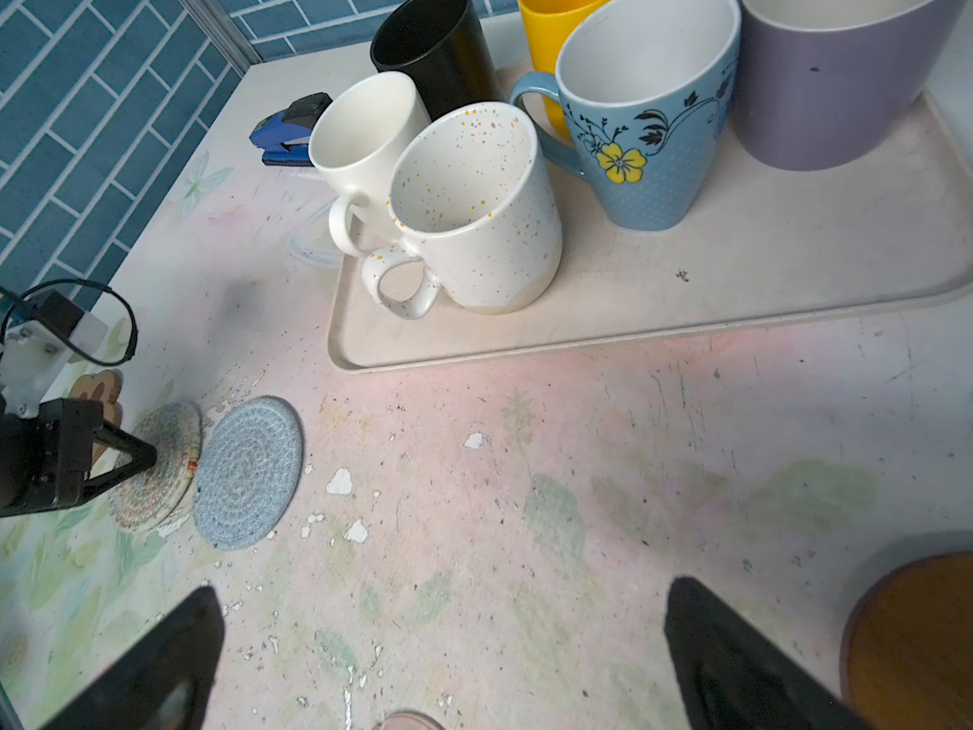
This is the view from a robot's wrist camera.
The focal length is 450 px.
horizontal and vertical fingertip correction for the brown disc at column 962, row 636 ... right: 0.191m; down: 0.074m
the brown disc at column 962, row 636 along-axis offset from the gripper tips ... 0.038m
